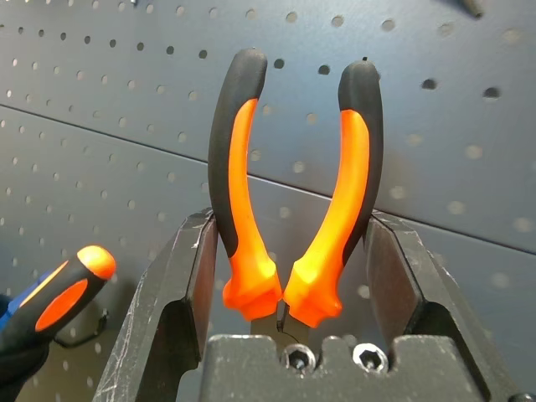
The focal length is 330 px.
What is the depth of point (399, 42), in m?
0.155
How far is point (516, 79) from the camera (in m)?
0.136
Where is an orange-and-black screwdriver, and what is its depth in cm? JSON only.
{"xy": [34, 317], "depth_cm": 16.7}
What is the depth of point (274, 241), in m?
0.175
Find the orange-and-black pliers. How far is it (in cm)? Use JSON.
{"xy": [252, 292], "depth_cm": 12.1}
